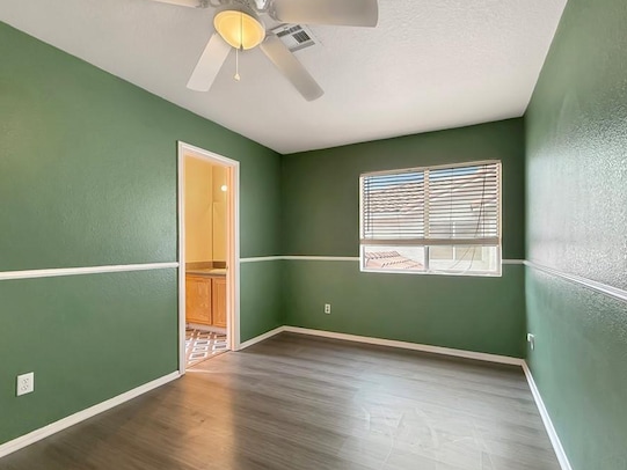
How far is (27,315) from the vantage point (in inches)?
76.2

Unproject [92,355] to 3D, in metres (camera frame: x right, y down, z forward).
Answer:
(-1.59, 0.89, 2.23)

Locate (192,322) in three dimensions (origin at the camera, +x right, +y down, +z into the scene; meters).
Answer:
(-1.73, 1.29, 4.41)

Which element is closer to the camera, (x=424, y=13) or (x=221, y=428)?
(x=424, y=13)

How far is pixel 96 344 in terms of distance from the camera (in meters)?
2.26

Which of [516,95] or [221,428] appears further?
[516,95]

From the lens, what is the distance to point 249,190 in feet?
12.4

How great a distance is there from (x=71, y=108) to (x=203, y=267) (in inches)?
125

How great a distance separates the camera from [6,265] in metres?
1.87

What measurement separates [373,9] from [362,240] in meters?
2.76

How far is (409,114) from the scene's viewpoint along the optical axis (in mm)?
2906

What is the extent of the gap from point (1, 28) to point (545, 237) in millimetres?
3568

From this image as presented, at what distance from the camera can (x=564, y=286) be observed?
4.77 ft

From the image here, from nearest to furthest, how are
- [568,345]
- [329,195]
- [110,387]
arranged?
1. [568,345]
2. [110,387]
3. [329,195]

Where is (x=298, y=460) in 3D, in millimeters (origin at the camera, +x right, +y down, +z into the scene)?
(-78, 1274, 1619)

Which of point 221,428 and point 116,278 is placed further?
point 116,278

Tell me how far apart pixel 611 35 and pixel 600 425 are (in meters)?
1.44

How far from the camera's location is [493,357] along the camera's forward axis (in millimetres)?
2919

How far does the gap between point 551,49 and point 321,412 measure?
2.84 metres

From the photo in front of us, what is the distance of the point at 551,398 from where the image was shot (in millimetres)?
1734

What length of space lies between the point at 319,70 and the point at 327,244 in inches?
88.2

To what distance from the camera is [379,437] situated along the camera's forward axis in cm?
179

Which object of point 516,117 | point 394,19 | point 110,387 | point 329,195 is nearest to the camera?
point 394,19
